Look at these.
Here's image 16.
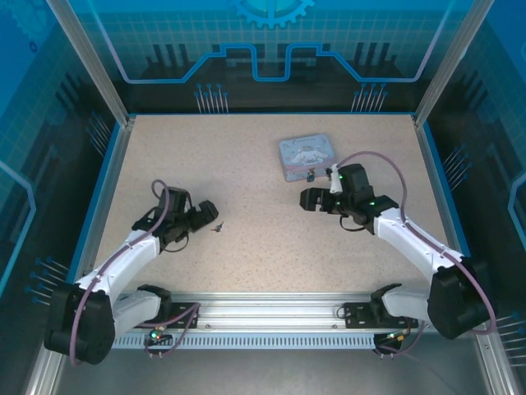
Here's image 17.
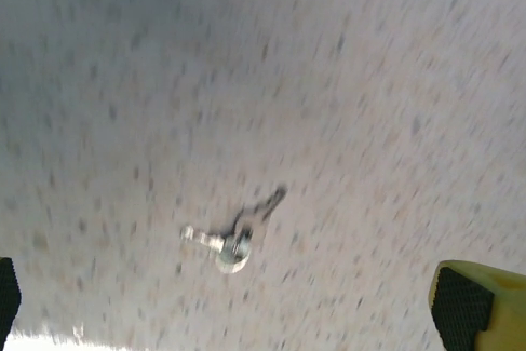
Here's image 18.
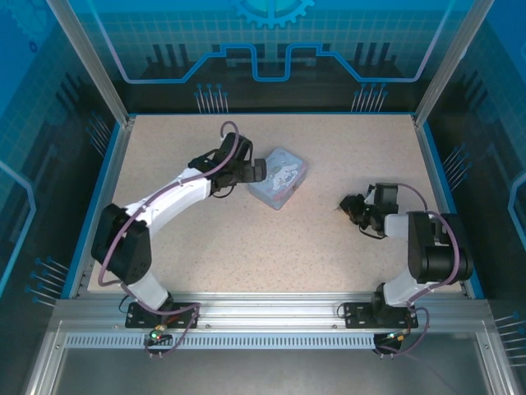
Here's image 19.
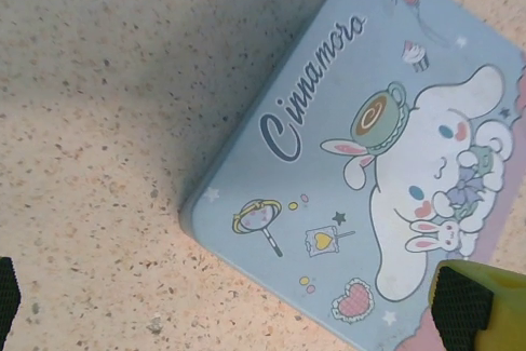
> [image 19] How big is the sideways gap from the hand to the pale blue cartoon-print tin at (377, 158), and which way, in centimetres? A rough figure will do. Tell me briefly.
Should be 7 cm right.
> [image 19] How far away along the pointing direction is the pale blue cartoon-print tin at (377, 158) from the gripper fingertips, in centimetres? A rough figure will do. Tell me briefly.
10 cm ahead.
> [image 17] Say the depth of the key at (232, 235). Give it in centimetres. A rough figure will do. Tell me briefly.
Around 17 cm.
